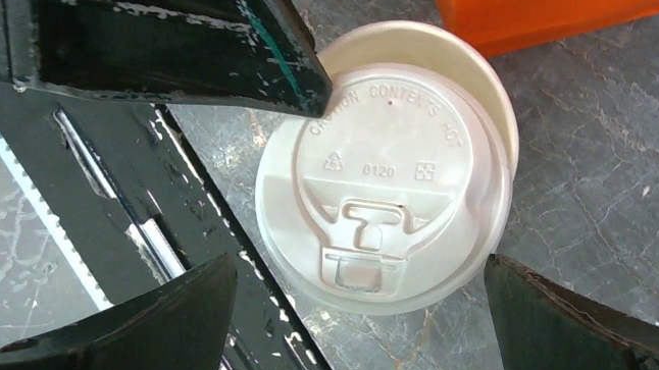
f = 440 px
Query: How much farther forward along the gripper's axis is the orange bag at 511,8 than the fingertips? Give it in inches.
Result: ~3.3 in
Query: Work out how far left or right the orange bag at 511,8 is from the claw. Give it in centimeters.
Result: right by 5.8 cm
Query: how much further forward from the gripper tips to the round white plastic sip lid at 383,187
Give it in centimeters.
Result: ~2.0 cm
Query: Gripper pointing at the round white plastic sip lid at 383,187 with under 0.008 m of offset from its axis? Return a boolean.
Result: false
